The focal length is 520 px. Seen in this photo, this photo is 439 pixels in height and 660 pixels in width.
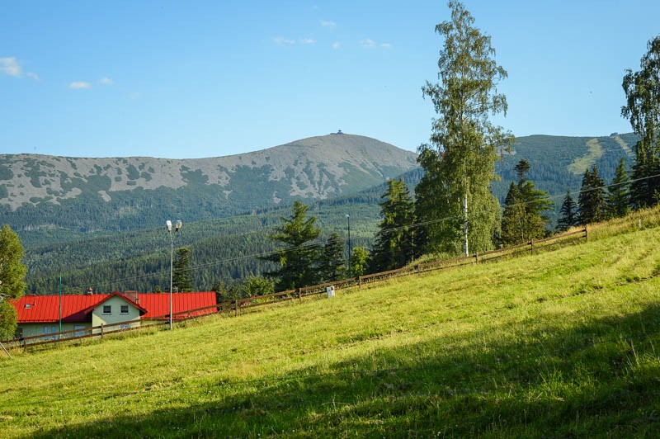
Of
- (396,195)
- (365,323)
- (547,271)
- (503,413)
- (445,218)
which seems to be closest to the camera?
(503,413)

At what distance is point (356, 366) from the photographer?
12195mm

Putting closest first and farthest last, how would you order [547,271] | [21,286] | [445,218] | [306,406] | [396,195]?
[306,406]
[547,271]
[445,218]
[21,286]
[396,195]

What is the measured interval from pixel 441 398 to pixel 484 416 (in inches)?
42.1

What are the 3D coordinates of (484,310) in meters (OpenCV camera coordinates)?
(5.67, 3.34, 19.12)

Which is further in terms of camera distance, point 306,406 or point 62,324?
point 62,324

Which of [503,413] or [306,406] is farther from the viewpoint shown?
[306,406]

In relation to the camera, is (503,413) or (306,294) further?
(306,294)

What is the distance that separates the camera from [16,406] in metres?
15.3

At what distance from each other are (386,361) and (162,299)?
6924cm

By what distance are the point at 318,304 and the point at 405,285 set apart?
5.93 meters

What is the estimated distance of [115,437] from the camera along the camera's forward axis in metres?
9.12

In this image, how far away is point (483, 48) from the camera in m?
41.5

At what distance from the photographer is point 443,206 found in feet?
136

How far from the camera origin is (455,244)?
42.0 m

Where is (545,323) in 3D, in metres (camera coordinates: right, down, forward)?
(5.34, 2.59, 12.93)

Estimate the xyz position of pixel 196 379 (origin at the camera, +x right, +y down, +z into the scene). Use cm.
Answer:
(-383, 461, 1499)

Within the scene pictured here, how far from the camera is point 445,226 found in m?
41.4

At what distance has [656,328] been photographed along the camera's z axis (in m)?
10.1

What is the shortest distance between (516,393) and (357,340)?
11.1 m

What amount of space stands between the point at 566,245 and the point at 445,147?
39.2 feet

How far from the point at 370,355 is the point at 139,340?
2573cm

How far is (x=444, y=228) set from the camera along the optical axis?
136 ft
